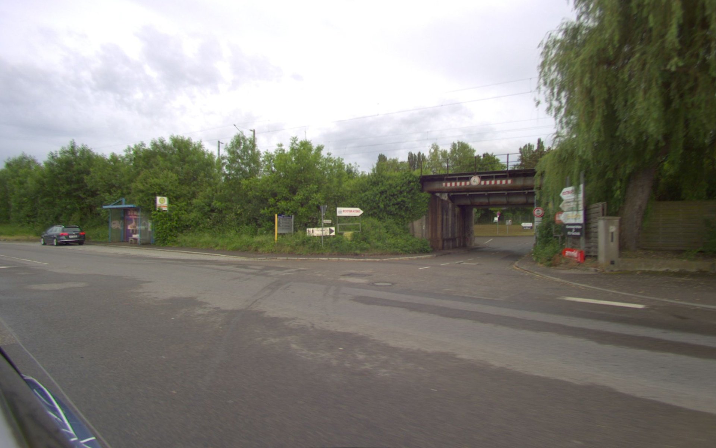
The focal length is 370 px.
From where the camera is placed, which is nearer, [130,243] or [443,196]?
[130,243]

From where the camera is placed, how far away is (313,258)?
18.2 m

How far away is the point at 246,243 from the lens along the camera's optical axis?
72.1 feet

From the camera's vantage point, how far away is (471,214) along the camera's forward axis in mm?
41561

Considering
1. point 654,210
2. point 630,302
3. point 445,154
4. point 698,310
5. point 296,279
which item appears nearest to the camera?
point 698,310

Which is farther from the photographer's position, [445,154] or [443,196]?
[445,154]

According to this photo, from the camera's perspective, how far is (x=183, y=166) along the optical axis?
96.8 feet

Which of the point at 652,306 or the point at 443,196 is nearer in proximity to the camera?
the point at 652,306

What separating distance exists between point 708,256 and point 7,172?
6168 cm

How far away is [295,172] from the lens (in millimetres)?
22530

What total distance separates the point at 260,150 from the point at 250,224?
230 inches

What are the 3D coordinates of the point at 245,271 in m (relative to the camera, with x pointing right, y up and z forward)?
(-3.45, -1.53, 12.06)

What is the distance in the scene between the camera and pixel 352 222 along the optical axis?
81.7 feet

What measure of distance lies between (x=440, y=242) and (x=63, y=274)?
2478cm

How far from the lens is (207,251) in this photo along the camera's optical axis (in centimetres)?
2119

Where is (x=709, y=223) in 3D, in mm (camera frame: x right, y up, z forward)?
(12208, -19, 12722)

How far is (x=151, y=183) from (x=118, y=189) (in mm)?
7749

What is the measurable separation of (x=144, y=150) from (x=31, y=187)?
65.5 feet

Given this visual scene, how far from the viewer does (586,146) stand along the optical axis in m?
12.8

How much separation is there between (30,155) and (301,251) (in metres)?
46.5

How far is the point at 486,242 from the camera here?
170 feet

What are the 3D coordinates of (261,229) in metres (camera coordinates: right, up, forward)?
(-5.76, -0.38, 23.66)

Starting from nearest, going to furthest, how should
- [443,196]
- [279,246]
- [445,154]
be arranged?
[279,246] < [443,196] < [445,154]
